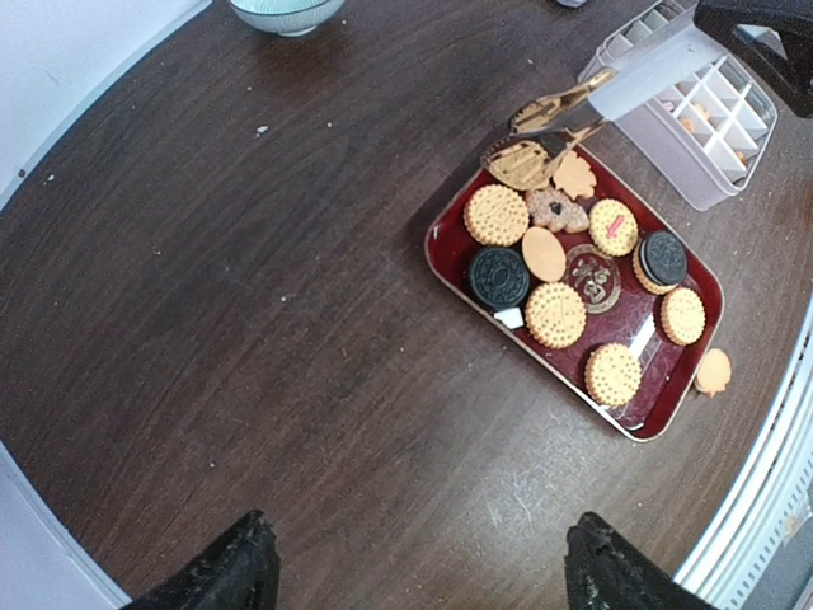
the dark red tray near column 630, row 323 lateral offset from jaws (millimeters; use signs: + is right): 169
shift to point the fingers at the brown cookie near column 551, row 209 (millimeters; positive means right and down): [101, -34]
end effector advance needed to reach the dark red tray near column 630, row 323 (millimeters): 225
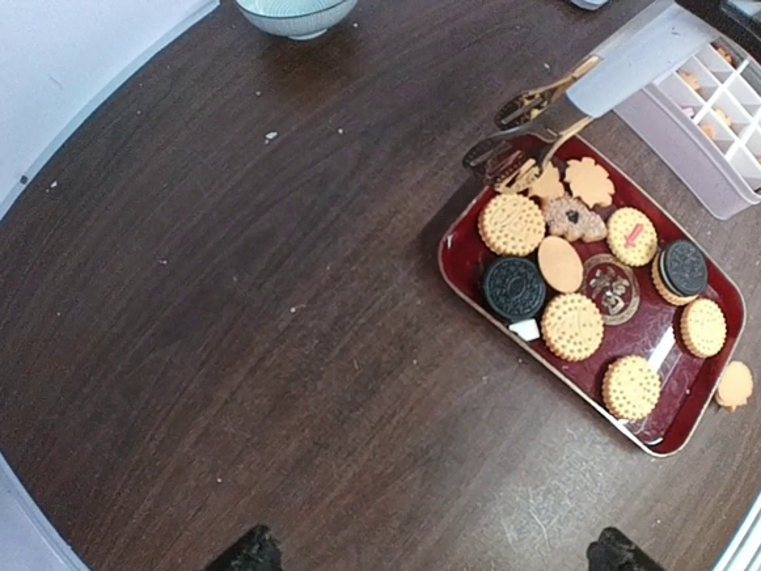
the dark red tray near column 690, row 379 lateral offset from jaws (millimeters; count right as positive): 211
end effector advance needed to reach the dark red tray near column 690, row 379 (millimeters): 211
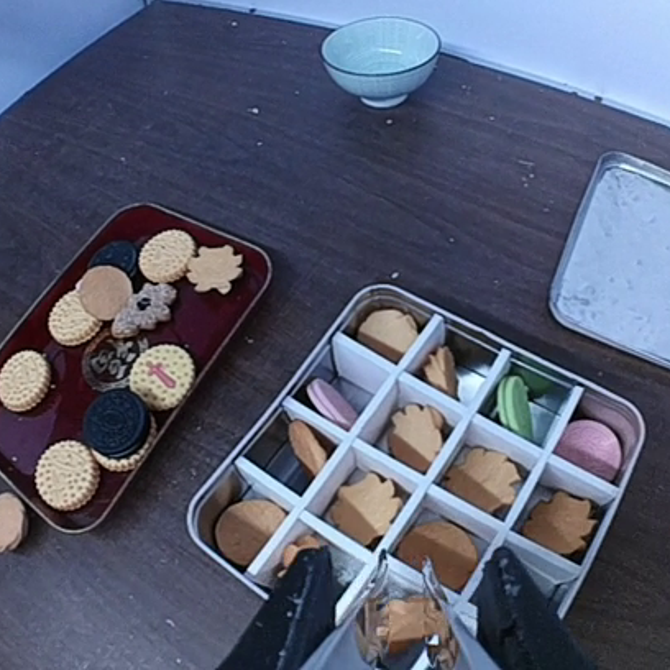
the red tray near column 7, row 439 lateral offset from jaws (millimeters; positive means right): -285
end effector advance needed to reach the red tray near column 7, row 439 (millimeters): 185
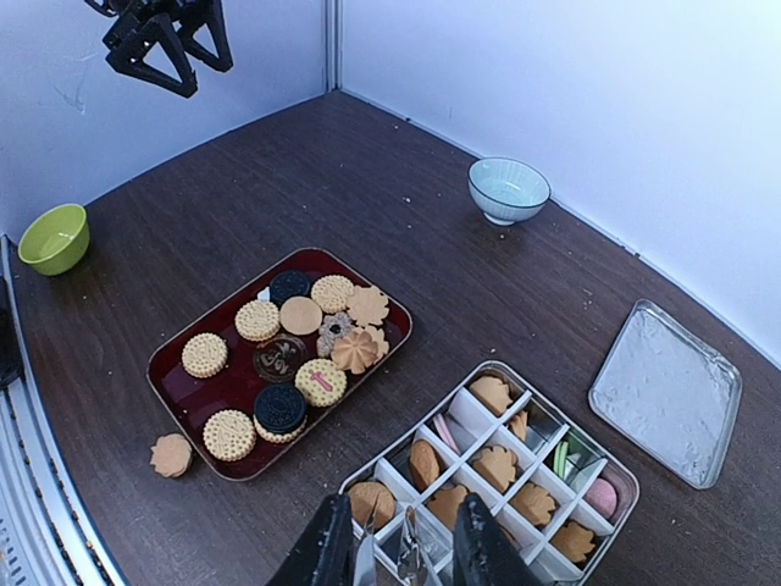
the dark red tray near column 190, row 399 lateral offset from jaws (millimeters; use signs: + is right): -199
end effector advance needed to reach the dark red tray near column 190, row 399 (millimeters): 218
